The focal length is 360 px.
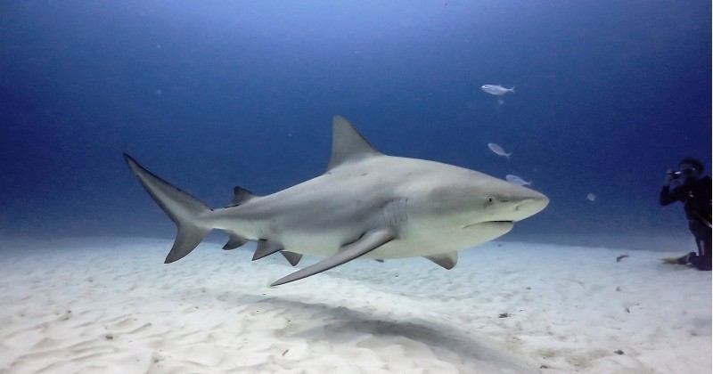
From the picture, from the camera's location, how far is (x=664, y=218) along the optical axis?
2484 cm

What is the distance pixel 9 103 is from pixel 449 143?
205 ft

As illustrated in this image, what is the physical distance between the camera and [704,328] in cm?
416

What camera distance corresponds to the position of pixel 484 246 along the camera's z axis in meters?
12.9

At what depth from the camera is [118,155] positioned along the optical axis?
52.8 meters

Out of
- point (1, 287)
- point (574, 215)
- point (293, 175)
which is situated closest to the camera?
point (1, 287)

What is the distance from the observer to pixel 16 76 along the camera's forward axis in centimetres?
4128

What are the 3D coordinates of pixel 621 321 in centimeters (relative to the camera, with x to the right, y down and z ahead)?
(329, 167, 450)

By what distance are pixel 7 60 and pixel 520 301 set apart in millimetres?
54018

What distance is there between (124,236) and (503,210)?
19.5m

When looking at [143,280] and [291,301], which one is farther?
[143,280]

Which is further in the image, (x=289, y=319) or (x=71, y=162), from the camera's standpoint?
(x=71, y=162)

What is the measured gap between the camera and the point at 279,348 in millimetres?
2750

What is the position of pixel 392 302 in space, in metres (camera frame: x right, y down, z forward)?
(0.49, 1.58, 4.96)

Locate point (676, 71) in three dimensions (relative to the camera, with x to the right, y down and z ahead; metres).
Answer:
(36.75, -13.27, 41.69)

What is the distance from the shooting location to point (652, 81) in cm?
4862

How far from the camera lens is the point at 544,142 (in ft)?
204

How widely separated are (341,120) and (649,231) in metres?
23.3

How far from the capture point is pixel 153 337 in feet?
9.78

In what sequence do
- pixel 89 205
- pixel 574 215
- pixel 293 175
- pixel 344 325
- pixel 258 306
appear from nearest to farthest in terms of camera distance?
pixel 344 325, pixel 258 306, pixel 574 215, pixel 89 205, pixel 293 175

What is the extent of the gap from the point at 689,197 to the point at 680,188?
23 cm

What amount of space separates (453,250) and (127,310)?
3.50 m

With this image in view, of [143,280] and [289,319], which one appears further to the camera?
[143,280]
